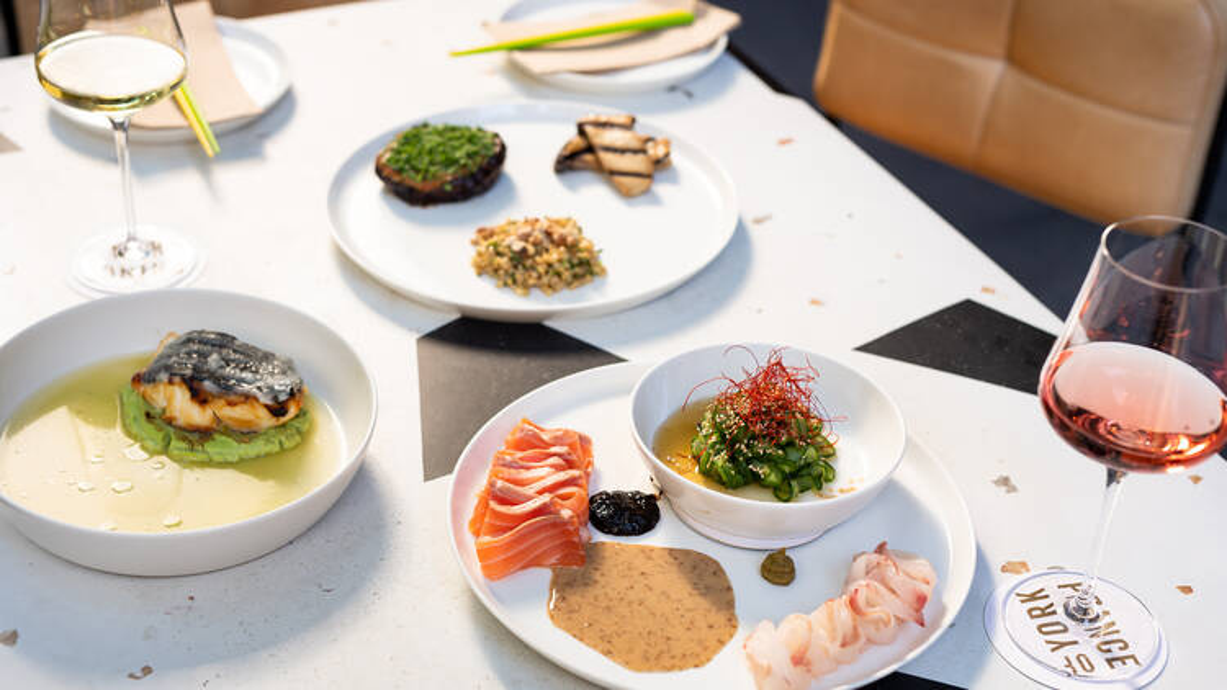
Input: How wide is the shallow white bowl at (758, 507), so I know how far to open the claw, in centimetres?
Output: The width of the shallow white bowl at (758, 507) is 15 cm.
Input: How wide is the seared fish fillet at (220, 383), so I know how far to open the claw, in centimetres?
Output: The width of the seared fish fillet at (220, 383) is 5 cm.
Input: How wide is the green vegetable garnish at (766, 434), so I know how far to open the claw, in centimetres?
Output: The width of the green vegetable garnish at (766, 434) is 7 cm.
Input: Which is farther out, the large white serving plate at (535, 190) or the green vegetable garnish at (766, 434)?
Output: Of the large white serving plate at (535, 190) and the green vegetable garnish at (766, 434), the one sitting further away is the large white serving plate.
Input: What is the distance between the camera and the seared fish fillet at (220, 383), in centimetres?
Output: The distance from the camera to the seared fish fillet at (220, 383) is 93 cm.
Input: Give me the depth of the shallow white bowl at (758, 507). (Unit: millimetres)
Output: The shallow white bowl at (758, 507) sits 866 mm from the camera.
